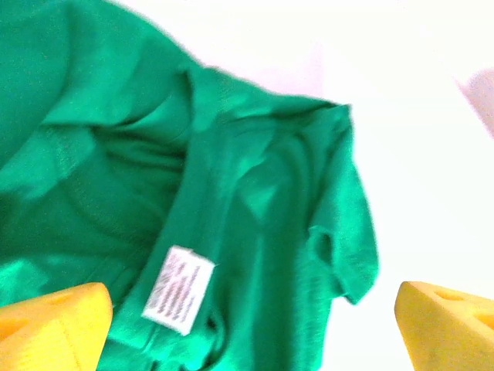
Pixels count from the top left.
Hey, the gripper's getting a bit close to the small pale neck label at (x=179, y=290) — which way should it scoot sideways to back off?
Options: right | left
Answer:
right
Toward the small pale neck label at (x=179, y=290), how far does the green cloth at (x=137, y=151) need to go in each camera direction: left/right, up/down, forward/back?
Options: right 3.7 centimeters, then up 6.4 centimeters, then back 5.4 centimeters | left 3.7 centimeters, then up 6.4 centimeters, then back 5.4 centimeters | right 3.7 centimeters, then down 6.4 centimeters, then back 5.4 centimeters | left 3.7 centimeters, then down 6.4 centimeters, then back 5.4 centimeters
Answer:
right 3.7 centimeters, then down 6.4 centimeters, then back 5.4 centimeters
